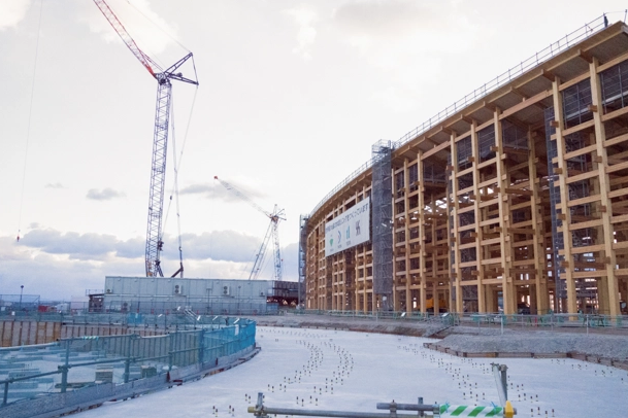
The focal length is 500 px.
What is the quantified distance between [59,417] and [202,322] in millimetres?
26352

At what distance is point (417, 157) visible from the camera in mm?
63520

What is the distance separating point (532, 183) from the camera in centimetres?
4766

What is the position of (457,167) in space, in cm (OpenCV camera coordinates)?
(1512, -440, 5324)

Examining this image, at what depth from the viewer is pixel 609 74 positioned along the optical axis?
3837 cm

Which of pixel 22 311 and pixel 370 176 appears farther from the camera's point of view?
pixel 370 176

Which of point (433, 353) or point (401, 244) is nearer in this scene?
point (433, 353)

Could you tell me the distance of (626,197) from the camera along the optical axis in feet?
156

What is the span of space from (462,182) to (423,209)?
18.1 ft

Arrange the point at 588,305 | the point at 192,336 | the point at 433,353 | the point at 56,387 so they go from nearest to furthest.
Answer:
1. the point at 56,387
2. the point at 192,336
3. the point at 433,353
4. the point at 588,305

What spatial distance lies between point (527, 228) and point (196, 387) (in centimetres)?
4560

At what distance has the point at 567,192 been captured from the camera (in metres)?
39.5

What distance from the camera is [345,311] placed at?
70.8m

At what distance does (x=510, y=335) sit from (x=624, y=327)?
637 centimetres

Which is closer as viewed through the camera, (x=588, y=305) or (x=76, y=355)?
(x=76, y=355)

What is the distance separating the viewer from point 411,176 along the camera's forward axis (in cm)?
6600

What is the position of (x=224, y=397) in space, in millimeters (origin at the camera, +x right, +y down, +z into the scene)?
(-2615, 5517, 14574)

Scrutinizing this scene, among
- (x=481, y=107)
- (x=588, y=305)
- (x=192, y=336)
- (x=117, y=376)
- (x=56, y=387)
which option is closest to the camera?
(x=56, y=387)

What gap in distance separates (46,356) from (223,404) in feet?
15.4

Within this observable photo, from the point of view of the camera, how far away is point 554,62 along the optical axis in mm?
40822

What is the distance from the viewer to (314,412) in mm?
6413

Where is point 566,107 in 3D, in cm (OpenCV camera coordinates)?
(2077, -835, 4162)

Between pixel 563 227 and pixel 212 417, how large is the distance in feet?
114
